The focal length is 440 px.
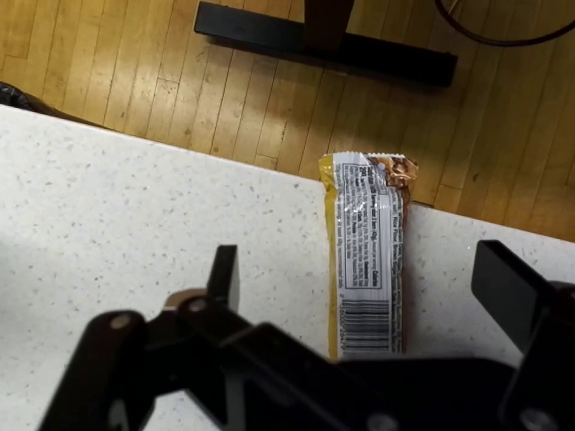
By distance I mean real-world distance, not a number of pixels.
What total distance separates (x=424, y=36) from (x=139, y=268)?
1027mm

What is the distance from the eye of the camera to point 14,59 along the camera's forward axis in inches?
43.96

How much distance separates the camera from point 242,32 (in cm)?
104.0

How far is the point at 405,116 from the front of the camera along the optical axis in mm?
1097

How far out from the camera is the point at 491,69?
107.7cm

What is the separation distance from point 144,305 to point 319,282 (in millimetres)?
109

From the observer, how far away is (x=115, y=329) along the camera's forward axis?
0.334ft

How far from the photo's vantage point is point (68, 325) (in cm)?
27.3

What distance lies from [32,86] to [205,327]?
4.139 ft

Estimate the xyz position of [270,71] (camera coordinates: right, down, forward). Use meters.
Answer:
(-0.043, -0.363, 1.097)

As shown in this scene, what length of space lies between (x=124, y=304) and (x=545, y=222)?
1.12 metres

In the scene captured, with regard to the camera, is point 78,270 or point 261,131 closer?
point 78,270

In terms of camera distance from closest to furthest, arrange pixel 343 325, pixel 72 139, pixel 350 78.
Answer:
pixel 343 325
pixel 72 139
pixel 350 78

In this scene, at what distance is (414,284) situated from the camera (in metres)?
0.26

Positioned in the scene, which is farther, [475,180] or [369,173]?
[475,180]

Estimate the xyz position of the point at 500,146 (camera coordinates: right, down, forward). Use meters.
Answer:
(0.525, -0.171, 1.095)

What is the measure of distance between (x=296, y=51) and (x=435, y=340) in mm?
908

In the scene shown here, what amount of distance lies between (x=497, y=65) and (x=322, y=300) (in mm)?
1034

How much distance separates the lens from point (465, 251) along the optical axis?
25.9 cm

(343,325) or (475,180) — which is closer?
(343,325)

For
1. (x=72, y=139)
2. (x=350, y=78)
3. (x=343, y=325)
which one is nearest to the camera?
(x=343, y=325)

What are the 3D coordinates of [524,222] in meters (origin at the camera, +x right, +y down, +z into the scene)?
(0.592, 0.017, 1.110)

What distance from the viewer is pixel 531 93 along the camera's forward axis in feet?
3.54
